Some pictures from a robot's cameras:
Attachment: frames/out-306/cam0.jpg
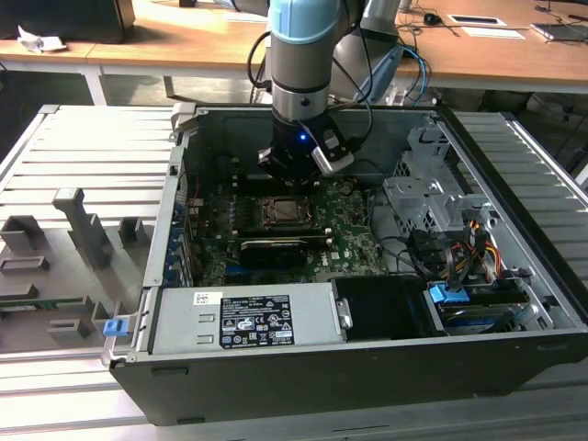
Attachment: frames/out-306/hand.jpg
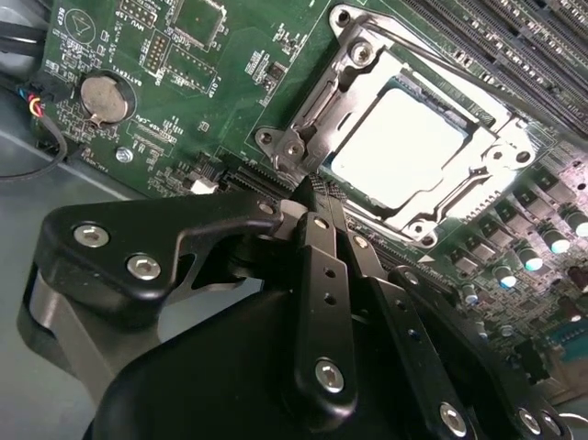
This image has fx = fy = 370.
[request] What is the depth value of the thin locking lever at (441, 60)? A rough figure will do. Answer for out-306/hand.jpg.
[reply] about 134 mm
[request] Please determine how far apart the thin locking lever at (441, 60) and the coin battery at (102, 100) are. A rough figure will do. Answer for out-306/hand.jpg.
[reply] about 137 mm
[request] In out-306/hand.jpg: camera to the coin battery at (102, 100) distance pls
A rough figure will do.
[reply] about 152 mm
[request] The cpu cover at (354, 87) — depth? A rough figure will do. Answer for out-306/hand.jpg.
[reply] about 136 mm
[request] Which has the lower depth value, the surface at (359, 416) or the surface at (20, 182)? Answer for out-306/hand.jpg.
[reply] the surface at (359, 416)
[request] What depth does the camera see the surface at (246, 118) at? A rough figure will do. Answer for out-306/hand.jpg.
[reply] about 156 mm
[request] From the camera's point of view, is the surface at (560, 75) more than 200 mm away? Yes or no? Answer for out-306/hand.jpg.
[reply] no
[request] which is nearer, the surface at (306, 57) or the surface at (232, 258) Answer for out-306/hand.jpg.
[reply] the surface at (232, 258)
